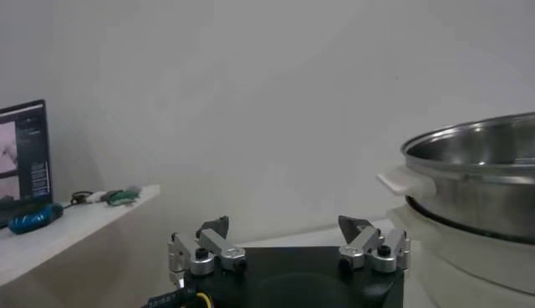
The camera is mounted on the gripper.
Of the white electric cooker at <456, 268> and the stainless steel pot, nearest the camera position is the stainless steel pot.
